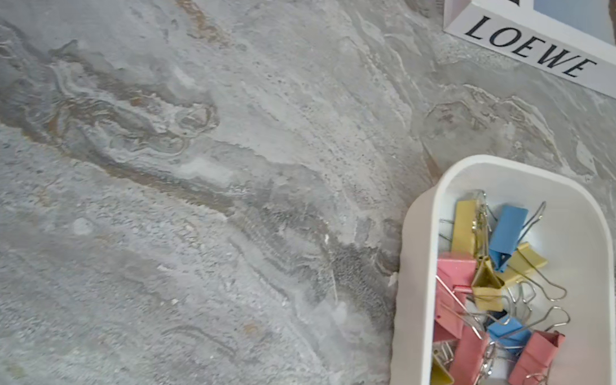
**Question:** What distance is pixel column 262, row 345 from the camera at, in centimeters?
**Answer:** 25.6 centimeters.

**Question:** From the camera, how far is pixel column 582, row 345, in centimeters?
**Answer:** 26.6 centimeters.

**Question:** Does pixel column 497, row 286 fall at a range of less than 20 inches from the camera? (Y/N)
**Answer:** Y.

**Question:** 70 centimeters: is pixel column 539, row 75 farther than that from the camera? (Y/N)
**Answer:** N.

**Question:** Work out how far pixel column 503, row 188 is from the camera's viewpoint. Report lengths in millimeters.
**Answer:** 282 millimeters.

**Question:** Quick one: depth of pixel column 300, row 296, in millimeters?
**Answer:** 268 millimeters.

